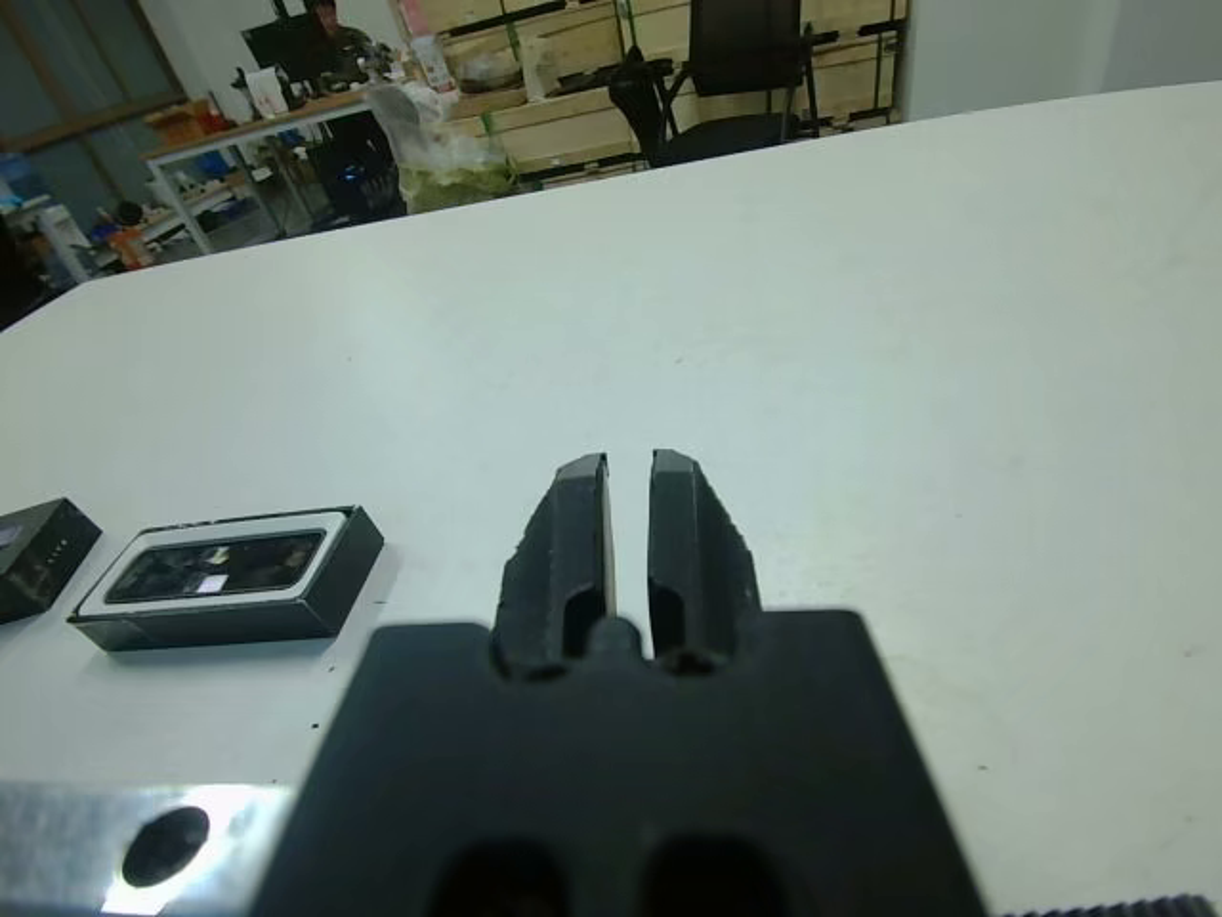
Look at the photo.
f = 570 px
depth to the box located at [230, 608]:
8 in
